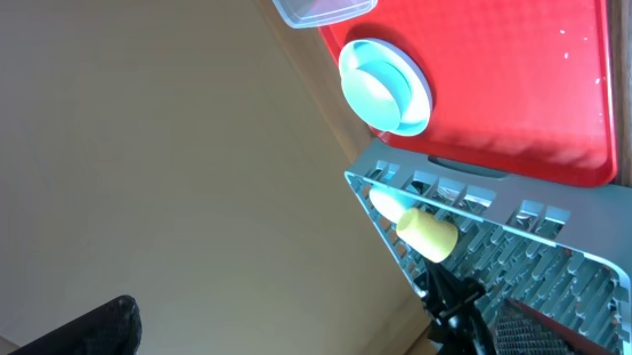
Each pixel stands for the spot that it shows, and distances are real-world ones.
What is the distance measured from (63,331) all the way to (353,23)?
1.868ft

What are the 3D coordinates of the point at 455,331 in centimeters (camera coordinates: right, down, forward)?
(24.4, 26.9, 64.2)

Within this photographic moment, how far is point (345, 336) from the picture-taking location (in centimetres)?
107.2

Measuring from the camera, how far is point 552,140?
0.451 metres

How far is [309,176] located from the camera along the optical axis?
2.925ft

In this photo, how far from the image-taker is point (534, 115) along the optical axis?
445 mm

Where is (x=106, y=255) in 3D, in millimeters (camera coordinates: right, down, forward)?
(-387, 143, 681)

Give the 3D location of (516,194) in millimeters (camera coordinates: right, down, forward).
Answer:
(271, 23, 498)

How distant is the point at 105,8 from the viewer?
1.969ft

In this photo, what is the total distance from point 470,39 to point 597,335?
424 millimetres

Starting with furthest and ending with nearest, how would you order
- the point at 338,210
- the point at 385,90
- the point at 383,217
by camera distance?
the point at 338,210, the point at 383,217, the point at 385,90

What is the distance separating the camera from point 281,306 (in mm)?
925

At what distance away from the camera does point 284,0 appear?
480 mm

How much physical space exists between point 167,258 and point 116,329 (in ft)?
2.356

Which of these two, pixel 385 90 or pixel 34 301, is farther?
pixel 34 301

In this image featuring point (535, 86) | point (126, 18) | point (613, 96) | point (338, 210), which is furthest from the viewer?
point (338, 210)

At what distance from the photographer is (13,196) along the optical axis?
1.932 ft

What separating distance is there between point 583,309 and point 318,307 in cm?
64.5

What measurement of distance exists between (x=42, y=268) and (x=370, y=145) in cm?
63.5

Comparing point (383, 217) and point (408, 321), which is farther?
point (408, 321)

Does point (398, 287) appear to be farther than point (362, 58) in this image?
Yes

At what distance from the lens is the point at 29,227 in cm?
60.9

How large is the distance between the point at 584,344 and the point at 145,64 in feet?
2.350
